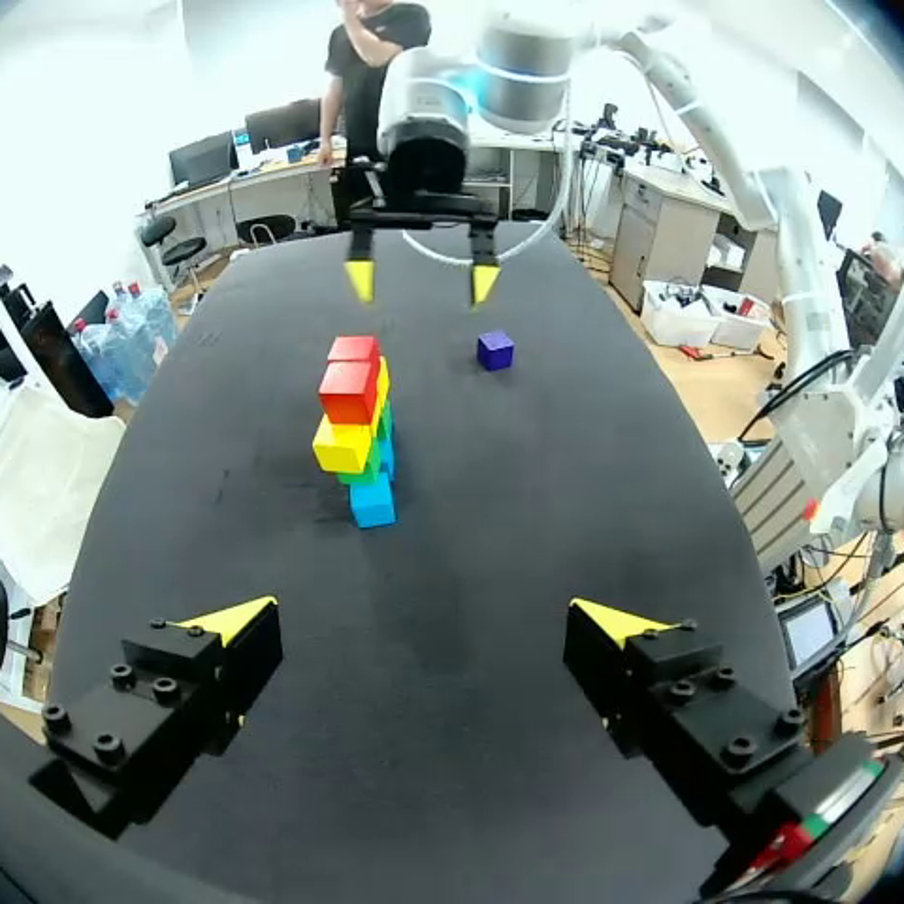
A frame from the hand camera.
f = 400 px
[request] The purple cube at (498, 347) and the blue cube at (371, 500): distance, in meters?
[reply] 0.217 meters
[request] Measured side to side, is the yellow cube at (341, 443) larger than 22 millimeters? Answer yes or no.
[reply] yes
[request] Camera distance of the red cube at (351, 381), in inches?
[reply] 9.8 inches
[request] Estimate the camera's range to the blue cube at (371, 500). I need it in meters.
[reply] 0.296 meters
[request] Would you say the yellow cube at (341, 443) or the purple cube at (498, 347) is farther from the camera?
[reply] the purple cube
